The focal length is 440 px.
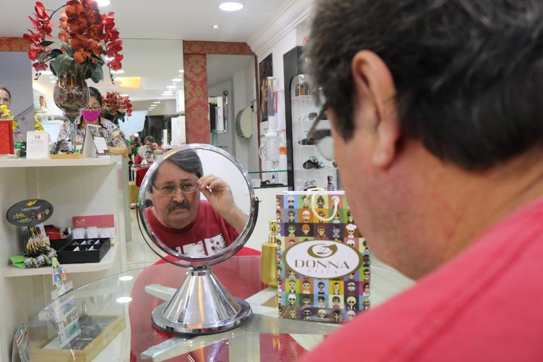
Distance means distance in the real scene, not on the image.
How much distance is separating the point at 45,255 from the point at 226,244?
88 cm

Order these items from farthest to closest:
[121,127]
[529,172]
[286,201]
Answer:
[121,127] → [286,201] → [529,172]

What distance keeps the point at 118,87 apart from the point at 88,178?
336cm

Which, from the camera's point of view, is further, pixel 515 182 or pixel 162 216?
pixel 162 216

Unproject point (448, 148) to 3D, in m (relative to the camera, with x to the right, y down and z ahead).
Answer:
(0.14, -0.02, 0.34)

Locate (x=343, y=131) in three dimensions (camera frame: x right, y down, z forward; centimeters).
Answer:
(7, -5, 42)

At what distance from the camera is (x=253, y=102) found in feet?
17.9

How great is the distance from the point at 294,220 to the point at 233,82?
15.7ft

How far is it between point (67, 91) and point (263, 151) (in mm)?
3215

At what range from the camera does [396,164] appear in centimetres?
37

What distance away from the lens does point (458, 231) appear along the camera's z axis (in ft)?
1.17

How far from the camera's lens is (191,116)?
17.5 ft

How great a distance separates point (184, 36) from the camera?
5082mm

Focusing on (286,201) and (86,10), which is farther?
(86,10)

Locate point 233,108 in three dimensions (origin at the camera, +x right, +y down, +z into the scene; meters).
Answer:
(-0.47, -0.89, 5.45)

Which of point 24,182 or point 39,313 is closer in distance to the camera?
point 39,313

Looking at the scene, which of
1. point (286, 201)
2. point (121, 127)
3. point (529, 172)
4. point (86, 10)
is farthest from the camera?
point (121, 127)

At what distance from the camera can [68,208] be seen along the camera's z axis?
1.89 meters

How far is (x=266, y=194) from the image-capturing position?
3.25m

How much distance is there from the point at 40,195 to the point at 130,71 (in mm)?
3543

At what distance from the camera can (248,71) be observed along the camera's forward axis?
17.9 feet

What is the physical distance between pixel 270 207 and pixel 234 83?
286 centimetres

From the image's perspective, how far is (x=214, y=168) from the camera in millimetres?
965
